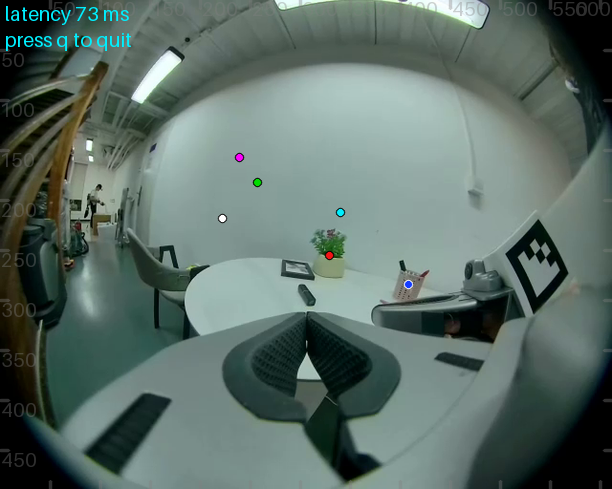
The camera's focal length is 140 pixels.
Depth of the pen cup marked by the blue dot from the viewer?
41.9 cm

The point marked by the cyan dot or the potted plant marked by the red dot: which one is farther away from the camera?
the point marked by the cyan dot

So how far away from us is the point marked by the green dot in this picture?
90.5 cm

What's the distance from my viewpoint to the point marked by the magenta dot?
95.6 cm

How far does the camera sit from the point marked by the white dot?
101.7 cm

